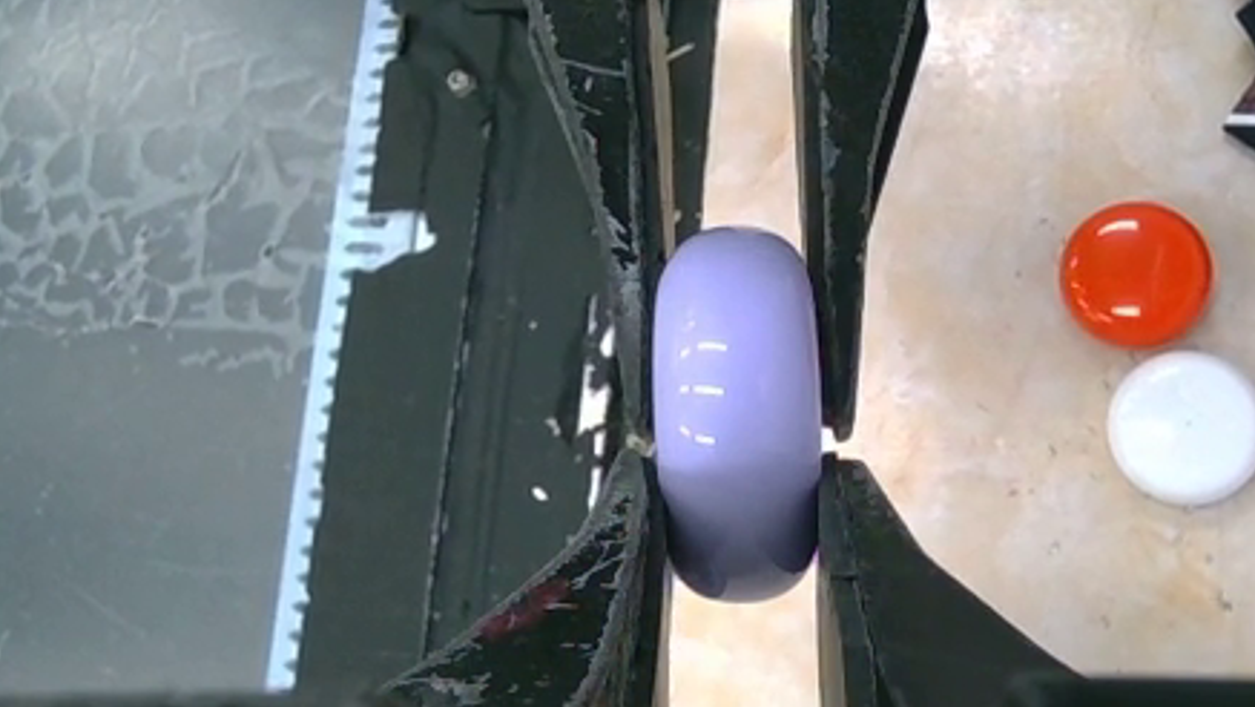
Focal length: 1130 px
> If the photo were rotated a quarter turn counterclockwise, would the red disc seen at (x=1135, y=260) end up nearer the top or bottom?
Top.
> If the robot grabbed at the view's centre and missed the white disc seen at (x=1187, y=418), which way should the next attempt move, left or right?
Right.
